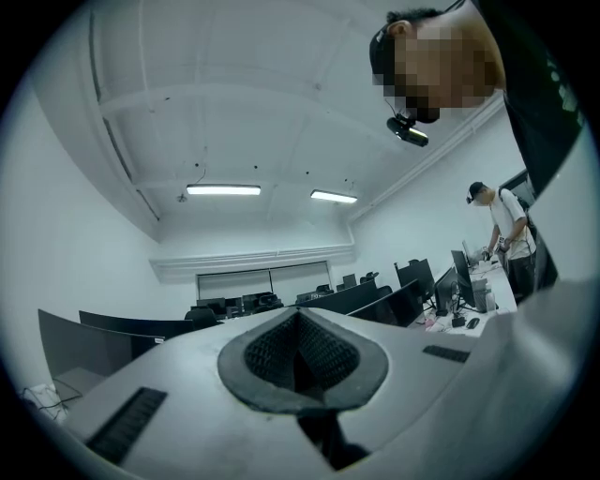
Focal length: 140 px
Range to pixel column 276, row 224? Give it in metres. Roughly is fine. 3.70 metres
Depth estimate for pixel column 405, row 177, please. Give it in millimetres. 2577 millimetres
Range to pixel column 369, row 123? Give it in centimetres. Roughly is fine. 188 centimetres
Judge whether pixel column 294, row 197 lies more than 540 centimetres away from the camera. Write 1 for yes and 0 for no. 0
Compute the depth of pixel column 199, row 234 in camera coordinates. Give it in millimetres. 2926 millimetres
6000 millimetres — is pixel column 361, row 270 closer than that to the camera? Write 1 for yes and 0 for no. 1
